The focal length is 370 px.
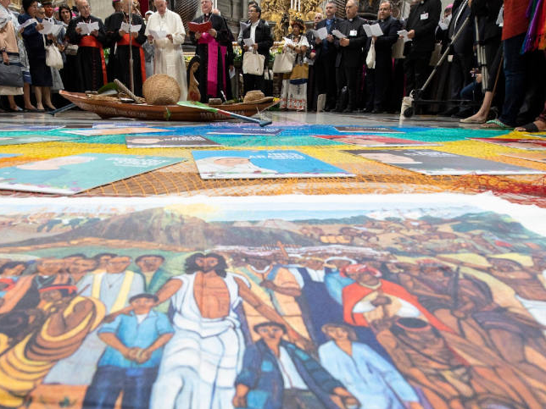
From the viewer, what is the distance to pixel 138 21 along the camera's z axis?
429 centimetres

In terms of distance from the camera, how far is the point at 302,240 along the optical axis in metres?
0.44

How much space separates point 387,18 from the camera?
15.5 ft

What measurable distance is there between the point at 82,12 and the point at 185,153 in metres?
4.31

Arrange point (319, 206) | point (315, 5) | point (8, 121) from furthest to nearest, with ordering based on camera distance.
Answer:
point (315, 5)
point (8, 121)
point (319, 206)

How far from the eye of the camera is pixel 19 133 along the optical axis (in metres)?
1.59

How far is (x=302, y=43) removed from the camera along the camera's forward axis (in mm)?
5622

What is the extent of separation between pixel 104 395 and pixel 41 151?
1114 millimetres

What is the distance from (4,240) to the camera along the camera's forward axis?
1.25 feet

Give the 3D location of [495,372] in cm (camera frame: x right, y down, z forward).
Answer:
(14, 10, 26)

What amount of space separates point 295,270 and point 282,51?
19.3 ft

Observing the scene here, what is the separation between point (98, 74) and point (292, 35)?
3.07 metres

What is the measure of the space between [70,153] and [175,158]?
0.33 metres

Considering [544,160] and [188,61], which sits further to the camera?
[188,61]

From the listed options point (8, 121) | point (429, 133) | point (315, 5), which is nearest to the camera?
point (429, 133)

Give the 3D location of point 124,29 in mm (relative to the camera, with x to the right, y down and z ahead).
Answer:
(-1759, -2072, 4134)

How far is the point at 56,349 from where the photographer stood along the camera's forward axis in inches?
8.8

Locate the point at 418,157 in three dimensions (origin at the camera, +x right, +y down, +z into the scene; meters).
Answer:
(0.40, -0.13, 1.11)

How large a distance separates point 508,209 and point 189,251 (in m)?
0.45

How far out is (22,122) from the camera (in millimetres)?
2311

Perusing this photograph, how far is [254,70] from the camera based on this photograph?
5093 mm

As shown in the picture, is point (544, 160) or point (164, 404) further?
point (544, 160)

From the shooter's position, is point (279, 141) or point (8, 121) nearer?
point (279, 141)
